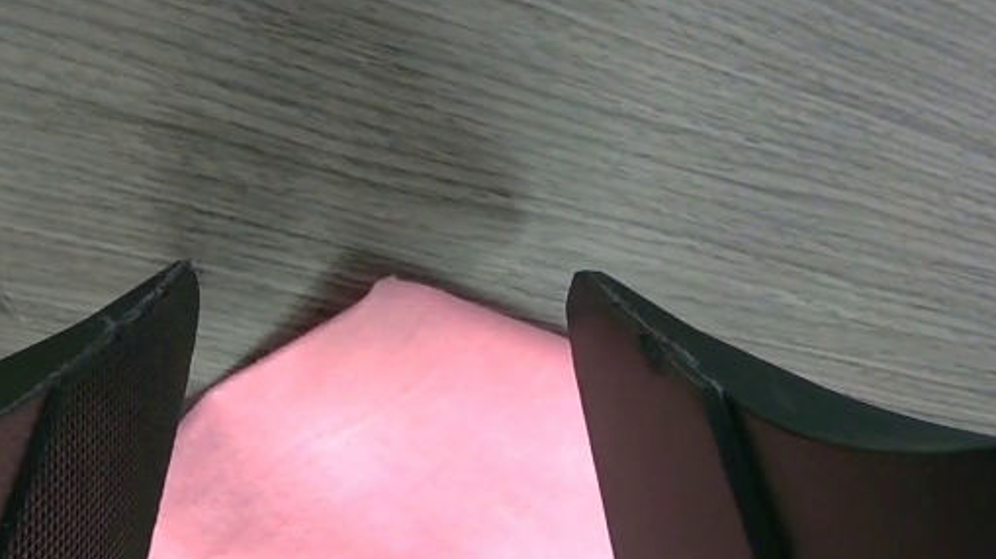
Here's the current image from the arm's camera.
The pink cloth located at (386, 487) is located 0.06 m from the end effector's fingertips.
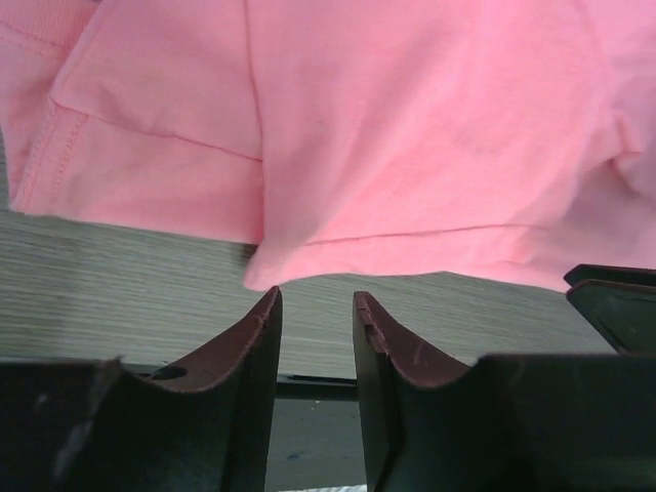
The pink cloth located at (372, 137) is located 0.07 m from the end effector's fingertips.
